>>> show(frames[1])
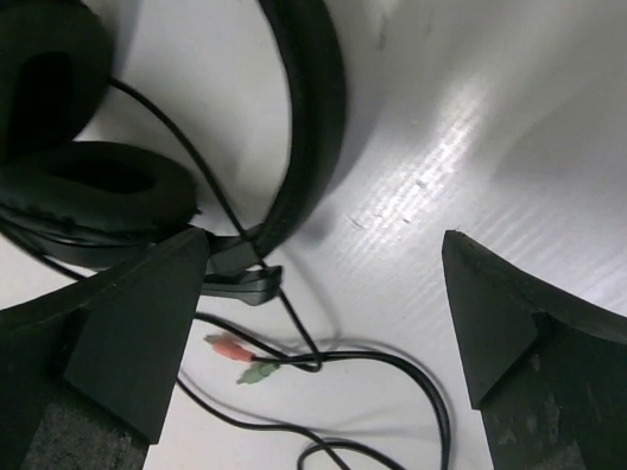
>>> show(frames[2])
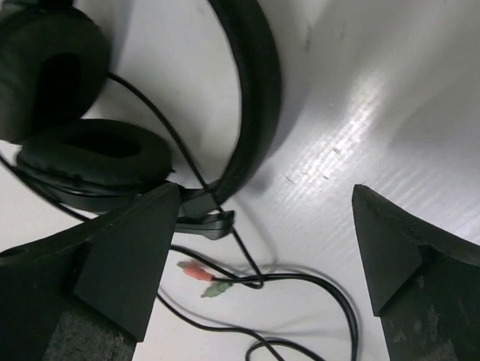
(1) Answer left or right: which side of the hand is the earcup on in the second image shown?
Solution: Left.
